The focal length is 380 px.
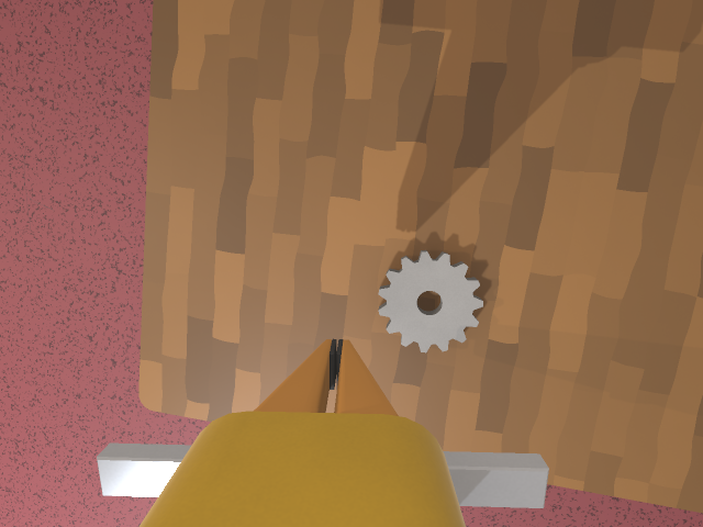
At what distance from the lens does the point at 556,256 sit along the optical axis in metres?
0.19

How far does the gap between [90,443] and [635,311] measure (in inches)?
13.06

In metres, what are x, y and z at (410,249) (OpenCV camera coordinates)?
(0.031, -0.007, 0.203)

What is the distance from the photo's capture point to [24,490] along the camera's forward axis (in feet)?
0.85

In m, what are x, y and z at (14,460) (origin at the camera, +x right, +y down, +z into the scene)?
(-0.227, 0.133, 0.256)

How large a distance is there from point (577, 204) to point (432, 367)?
0.11m

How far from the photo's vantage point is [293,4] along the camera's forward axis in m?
0.20

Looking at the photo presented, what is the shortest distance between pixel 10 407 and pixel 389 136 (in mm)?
299

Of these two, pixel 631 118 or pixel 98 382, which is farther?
pixel 98 382

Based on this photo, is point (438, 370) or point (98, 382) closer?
point (438, 370)

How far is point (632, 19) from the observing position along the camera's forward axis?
0.579 feet

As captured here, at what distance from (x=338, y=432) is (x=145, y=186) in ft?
0.65

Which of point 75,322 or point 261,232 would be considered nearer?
point 261,232

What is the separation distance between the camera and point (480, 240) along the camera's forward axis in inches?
7.78

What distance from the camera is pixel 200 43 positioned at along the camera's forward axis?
20.3 centimetres

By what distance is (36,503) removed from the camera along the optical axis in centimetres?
25.8

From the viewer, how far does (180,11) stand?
0.20 m
